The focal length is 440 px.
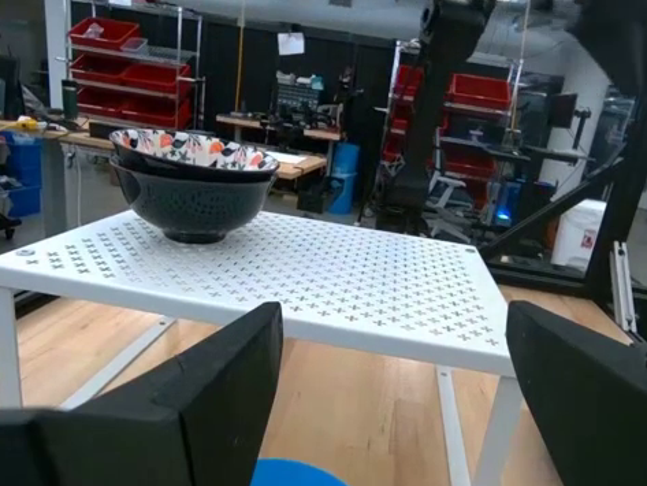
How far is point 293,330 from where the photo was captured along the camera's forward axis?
0.242 metres

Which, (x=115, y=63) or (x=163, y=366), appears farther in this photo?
(x=115, y=63)

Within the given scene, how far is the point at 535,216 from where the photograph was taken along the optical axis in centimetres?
70.2

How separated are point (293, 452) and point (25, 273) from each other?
0.213 meters

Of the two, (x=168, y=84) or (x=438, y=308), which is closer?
(x=438, y=308)

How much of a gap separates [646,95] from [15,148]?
3281mm

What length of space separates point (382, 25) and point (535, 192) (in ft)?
5.822

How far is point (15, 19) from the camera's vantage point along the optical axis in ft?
11.256

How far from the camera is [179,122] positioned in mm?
3679

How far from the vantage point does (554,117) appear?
10.566ft

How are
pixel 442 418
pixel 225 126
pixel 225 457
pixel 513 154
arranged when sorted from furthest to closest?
pixel 225 126 > pixel 513 154 > pixel 442 418 > pixel 225 457

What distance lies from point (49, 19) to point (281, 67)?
5.869 ft

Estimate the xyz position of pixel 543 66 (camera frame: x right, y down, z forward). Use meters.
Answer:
(1.734, -1.389, 3.348)

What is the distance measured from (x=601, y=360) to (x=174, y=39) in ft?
13.474

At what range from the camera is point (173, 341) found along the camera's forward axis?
0.458 m

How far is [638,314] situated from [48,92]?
13.705 ft

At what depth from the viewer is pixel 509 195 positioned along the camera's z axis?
132.12 inches

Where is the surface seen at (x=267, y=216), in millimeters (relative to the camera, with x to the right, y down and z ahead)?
(-52, -24, 426)

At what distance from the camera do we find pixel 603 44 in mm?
347

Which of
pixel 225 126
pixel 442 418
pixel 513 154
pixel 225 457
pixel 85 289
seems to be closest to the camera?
pixel 225 457

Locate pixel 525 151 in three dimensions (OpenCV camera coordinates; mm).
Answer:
(1557, -704, 3285)

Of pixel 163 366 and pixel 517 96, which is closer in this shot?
pixel 163 366

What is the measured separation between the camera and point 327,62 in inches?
135.67
